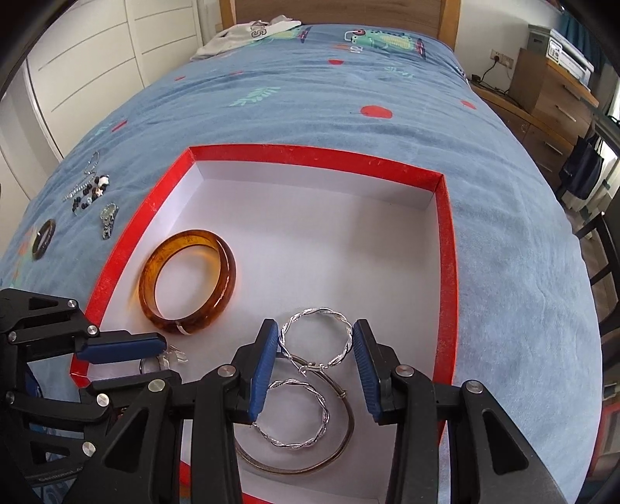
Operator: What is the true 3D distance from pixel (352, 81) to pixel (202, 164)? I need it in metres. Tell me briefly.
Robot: Best guess: 0.367 m.
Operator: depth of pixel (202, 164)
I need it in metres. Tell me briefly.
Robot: Pixel (202, 164) sits about 0.179 m away.
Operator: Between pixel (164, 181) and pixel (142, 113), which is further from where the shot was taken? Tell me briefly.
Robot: The more distant is pixel (142, 113).
